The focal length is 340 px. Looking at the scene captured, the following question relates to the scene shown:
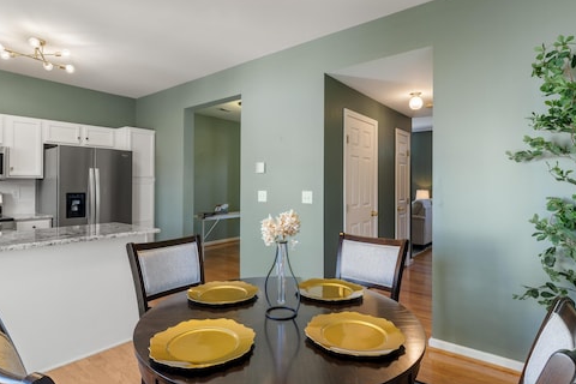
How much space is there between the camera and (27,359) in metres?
2.12

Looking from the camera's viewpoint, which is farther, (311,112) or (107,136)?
(107,136)

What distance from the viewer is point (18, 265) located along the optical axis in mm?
2086

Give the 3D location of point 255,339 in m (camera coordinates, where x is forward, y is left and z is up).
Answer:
(1.14, 0.11, -0.49)

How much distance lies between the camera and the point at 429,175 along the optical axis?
8.64m

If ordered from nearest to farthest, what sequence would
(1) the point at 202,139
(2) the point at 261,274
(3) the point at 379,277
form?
(3) the point at 379,277, (2) the point at 261,274, (1) the point at 202,139

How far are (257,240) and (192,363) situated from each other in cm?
284

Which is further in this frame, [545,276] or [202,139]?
[202,139]

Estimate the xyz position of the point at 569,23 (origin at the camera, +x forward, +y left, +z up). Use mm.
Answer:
(2150, -1742, 1044)

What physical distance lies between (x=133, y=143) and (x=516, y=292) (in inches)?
186

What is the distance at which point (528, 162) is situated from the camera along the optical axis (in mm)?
2273

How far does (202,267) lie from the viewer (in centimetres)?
202

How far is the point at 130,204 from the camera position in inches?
184

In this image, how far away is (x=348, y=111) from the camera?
12.3 feet

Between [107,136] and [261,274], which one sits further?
[107,136]

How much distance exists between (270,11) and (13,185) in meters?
3.84

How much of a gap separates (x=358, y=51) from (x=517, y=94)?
1.32 metres

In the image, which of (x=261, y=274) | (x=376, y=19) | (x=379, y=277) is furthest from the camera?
(x=261, y=274)

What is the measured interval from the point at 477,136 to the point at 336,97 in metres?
1.45

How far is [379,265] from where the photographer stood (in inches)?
74.1

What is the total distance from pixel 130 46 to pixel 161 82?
3.88 feet

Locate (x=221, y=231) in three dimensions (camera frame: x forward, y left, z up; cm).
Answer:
(709, 139, -81)

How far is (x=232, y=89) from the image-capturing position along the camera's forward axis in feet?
13.3
